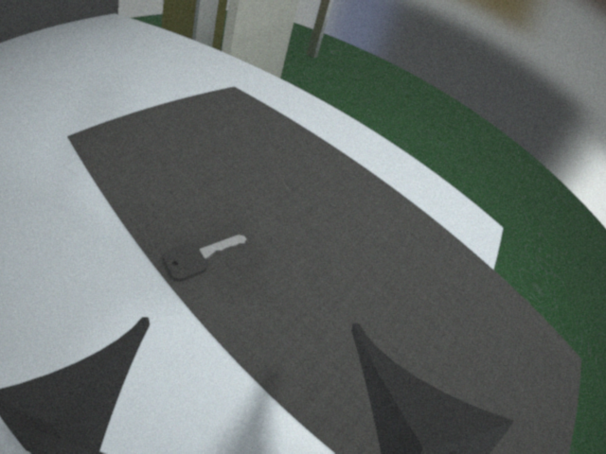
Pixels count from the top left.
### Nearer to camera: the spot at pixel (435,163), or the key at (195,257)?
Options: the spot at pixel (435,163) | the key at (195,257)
the key at (195,257)

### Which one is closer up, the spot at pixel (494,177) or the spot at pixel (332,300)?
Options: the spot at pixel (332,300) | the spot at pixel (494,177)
the spot at pixel (332,300)

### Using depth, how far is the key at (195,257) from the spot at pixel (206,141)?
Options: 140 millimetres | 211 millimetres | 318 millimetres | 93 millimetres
140 millimetres

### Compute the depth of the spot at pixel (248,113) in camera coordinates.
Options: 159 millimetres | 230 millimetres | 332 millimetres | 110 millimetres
332 millimetres

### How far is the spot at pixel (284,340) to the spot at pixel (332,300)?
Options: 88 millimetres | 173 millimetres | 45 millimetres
45 millimetres

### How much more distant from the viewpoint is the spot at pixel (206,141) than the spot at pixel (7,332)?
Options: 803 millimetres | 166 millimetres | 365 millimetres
166 millimetres

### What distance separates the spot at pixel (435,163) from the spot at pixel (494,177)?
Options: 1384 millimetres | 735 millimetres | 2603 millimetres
735 millimetres

